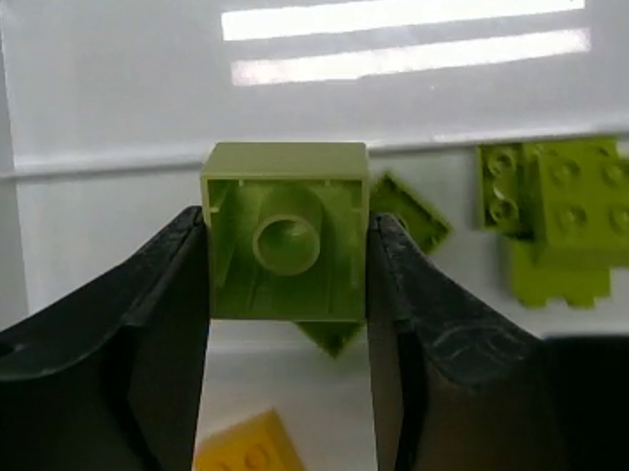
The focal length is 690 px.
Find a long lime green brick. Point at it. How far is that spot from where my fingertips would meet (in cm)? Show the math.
Where the fingertips would meet: at (290, 226), depth: about 14.9 cm
Long lime green brick: at (283, 202), depth: about 14.3 cm
Forward = object depth - fingertip depth = 14.3 - 14.9 = -0.6 cm
Right of the fingertips: about -0.1 cm
Down from the fingertips: about -0.6 cm
Straight-line distance = sqrt(forward^2 + right^2 + down^2) = sqrt((-0.6)^2 + (-0.1)^2 + (-0.6)^2) = 0.9 cm
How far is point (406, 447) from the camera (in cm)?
8.1
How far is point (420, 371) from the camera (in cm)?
7.3
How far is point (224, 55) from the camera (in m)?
0.267
